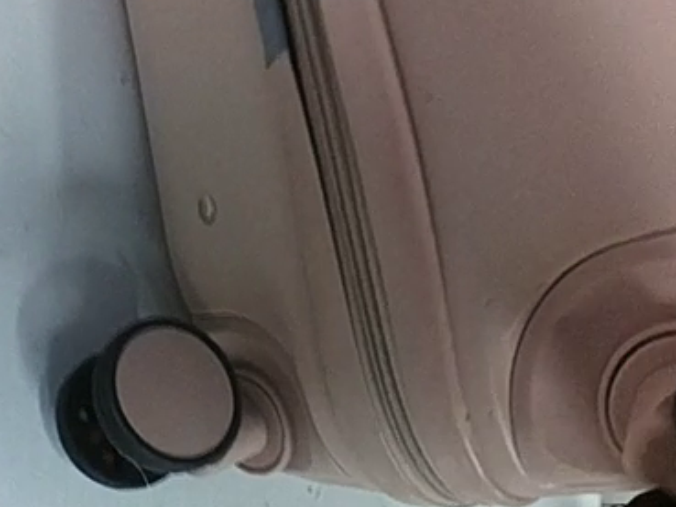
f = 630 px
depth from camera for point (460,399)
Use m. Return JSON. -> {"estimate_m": 0.170}
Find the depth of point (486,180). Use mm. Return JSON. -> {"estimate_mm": 161}
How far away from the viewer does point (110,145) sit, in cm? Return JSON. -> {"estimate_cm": 25.3}
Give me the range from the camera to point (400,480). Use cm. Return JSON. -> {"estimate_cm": 19.3}
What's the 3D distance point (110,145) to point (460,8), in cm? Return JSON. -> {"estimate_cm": 16.2}
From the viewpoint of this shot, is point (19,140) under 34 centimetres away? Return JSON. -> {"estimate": true}
